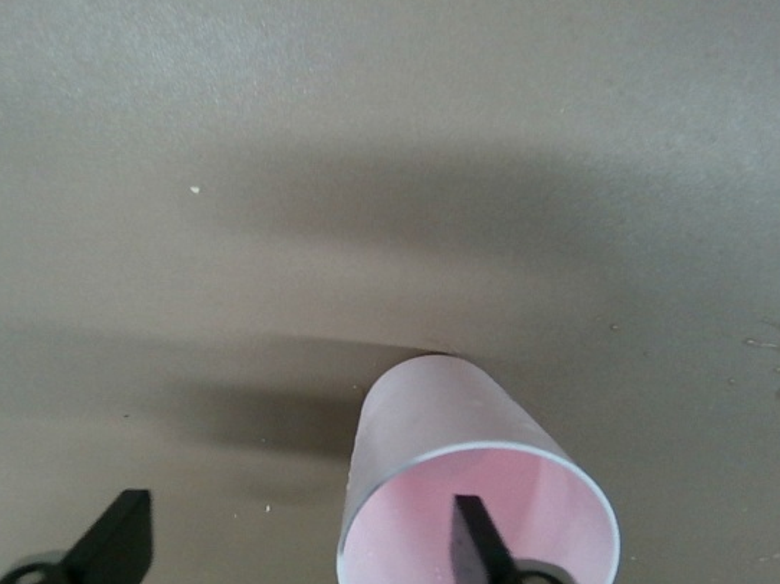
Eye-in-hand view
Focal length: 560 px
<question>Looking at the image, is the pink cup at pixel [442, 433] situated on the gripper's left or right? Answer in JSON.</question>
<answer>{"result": "right"}</answer>
